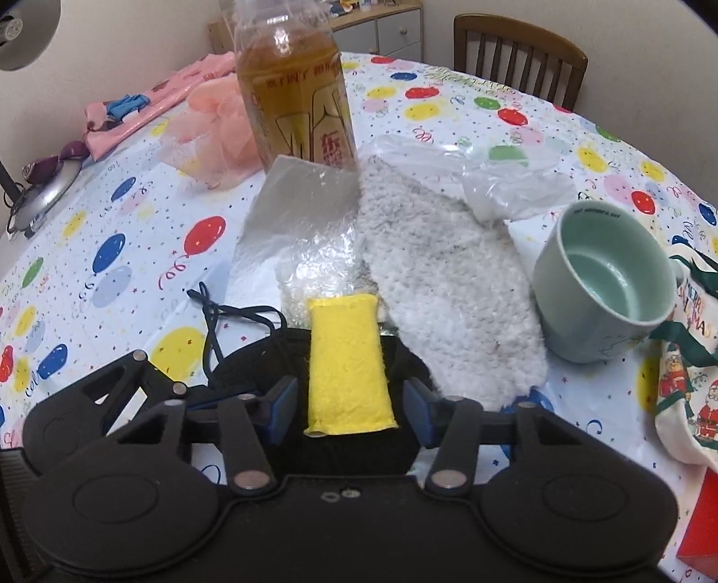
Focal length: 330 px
| distance camera to point <80, 177> | 0.414 m |
| point <328, 431> distance from lens | 0.149 m |
| point <555, 276> depth | 0.150 m |
